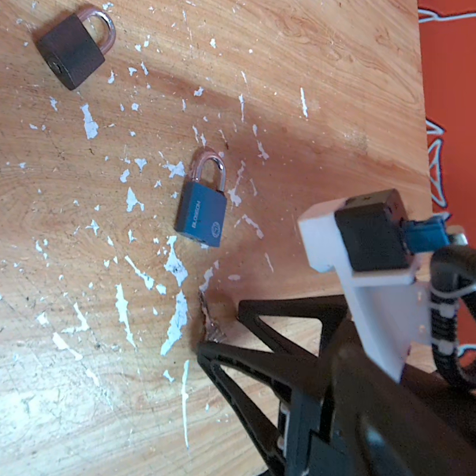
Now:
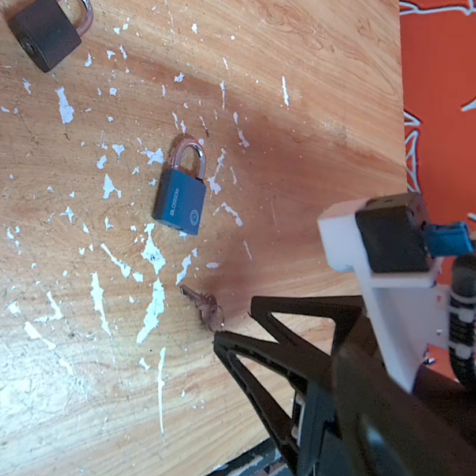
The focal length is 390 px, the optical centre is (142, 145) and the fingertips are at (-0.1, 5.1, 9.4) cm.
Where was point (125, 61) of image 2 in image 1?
[146, 77]
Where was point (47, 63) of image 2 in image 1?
[72, 81]
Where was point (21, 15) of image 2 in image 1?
[48, 36]
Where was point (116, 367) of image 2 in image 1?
[141, 378]
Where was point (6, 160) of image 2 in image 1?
[34, 175]
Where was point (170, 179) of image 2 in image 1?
[191, 192]
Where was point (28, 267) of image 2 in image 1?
[56, 279]
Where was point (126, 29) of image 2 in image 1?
[147, 46]
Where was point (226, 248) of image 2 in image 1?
[248, 261]
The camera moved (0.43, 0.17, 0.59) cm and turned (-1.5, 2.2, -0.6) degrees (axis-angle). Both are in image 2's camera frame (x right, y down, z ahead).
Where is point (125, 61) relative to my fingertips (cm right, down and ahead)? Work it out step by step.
Match in image 1: (146, 77)
Lens distortion: small
Corrected for the turn = (146, 77) rotated by (1.5, -2.2, 0.6) degrees = (132, 66)
Parallax in x = 132 - 125 = 7 px, too small to triangulate
Depth ~ 26.4 cm
Right of the camera ~ -1.1 cm
Down from the camera ~ -5.3 cm
From the fingertips = (right, down, depth) - fingertips = (-1.1, -5.3, 26.4) - (-0.1, 5.1, 9.4) = (-1.0, -10.4, 17.0) cm
Between the fingers? no
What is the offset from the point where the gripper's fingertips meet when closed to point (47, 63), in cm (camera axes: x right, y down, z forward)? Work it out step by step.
Match in image 1: (72, 81)
Lens distortion: small
Corrected for the turn = (72, 81) rotated by (1.5, -2.2, 0.6) degrees = (57, 69)
Parallax in x = 57 - 47 = 10 px
Pixels from centre = 57 - 142 = -85 px
Depth = (focal length * move right - pixels from centre * move ahead) / parallax = (390 * 0.43 - (-85) * 0.59) / 10 = (167.7 - (-50.15)) / 10 = 217.85 / 10 = 21.8 cm
Right of the camera ~ -5.3 cm
Down from the camera ~ -4.3 cm
From the fingertips = (right, down, depth) - fingertips = (-5.3, -4.3, 21.8) - (-0.1, 5.1, 9.4) = (-5.2, -9.4, 12.4) cm
Between the fingers? no
